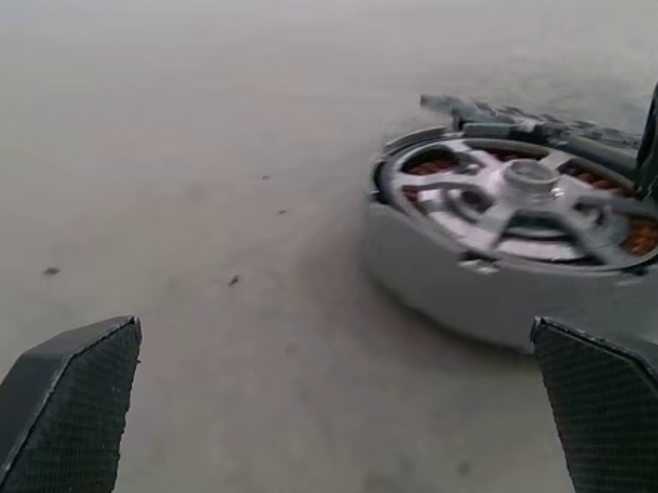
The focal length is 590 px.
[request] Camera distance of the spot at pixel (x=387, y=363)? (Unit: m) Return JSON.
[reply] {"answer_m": 0.164}
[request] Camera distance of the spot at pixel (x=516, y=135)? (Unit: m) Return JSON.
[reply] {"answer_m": 0.238}
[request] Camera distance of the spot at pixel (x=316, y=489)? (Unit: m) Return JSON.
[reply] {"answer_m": 0.127}
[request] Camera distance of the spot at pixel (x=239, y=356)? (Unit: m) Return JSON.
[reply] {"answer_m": 0.161}
